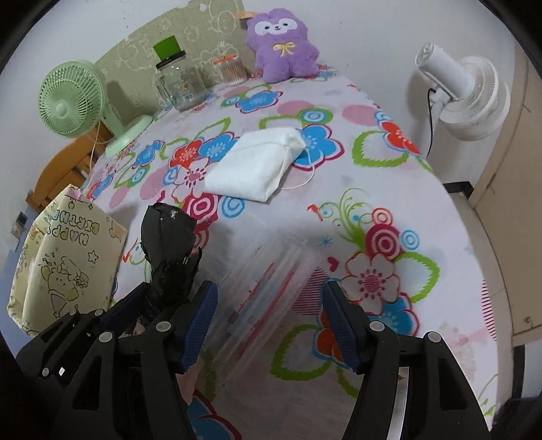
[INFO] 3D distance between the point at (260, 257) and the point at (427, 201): 15 cm.
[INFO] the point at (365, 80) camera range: 44 cm.
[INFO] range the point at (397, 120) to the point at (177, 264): 77 cm.
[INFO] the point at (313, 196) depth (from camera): 17 cm.
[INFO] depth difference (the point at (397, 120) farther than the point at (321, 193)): 37 cm.
